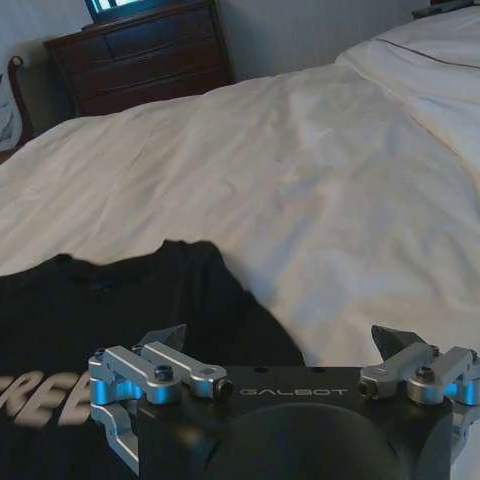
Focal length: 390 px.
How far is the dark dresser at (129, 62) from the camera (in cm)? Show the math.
Physical size ≈ 111.3 cm
Opposite edges: (66, 80), (222, 37)
Size in the image = √((222 − 66)² + (80 − 37)²) = 162 px
Distance from the camera = focal length × physical size ÷ size in the image = 390 × 111.3 ÷ 162 = 267.9 cm
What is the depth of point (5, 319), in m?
0.471
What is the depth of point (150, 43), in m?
2.566
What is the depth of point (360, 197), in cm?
53.8
